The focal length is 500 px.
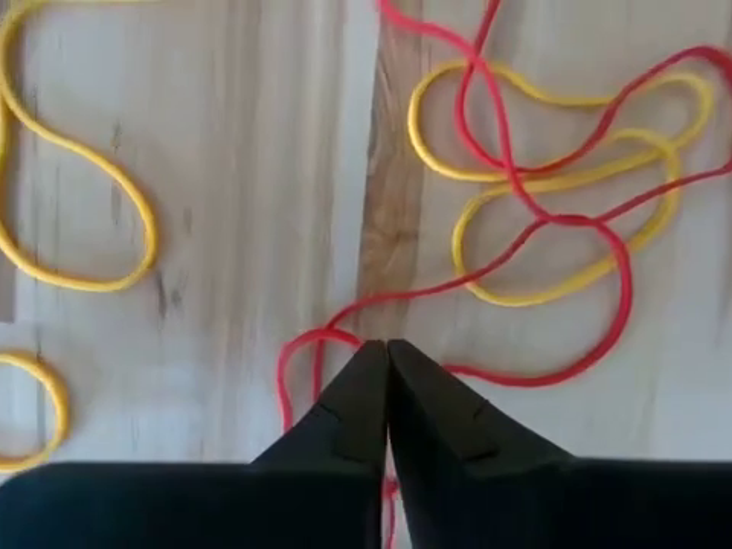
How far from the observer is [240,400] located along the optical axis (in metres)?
0.131

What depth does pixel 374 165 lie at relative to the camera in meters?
0.129

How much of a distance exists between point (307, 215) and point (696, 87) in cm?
11.0

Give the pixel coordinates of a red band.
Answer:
(571, 229)

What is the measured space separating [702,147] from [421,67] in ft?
0.263

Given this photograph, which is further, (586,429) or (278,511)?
(586,429)

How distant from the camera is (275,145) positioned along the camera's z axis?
12.6cm

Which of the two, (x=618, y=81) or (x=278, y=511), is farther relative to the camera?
(x=618, y=81)

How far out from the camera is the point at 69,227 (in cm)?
12.2

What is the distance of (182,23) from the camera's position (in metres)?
0.121

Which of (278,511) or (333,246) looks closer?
(278,511)

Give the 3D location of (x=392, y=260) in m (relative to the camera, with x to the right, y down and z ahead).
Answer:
(0.007, -0.004, 0.132)

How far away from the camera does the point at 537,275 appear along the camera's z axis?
0.447 ft

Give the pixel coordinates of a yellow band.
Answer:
(536, 185)

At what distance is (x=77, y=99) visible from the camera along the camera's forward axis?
0.119 m

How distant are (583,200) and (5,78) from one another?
5.93 inches

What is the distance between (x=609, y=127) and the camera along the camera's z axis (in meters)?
0.135

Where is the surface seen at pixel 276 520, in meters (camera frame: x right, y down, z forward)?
(-0.007, 0.018, 0.035)

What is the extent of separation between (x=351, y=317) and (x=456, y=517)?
74 mm
